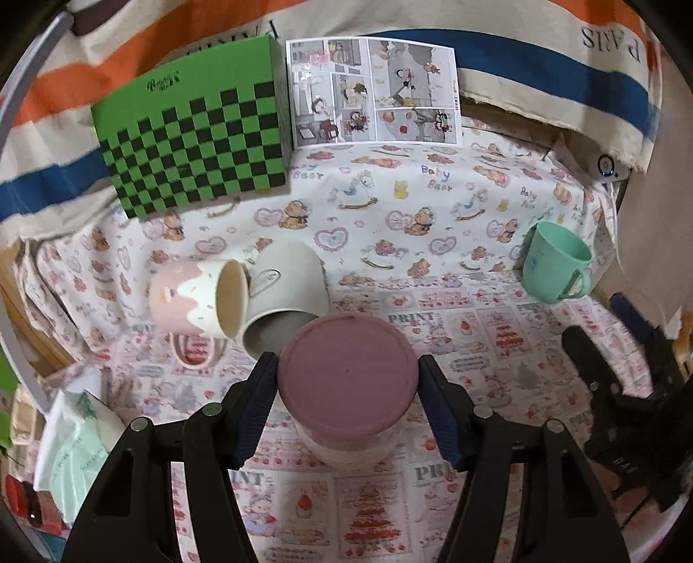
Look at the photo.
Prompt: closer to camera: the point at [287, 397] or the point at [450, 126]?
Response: the point at [287, 397]

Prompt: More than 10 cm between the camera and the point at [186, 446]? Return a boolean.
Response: false

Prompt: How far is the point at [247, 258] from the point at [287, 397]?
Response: about 21 cm

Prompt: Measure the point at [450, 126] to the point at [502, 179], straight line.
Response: about 11 cm

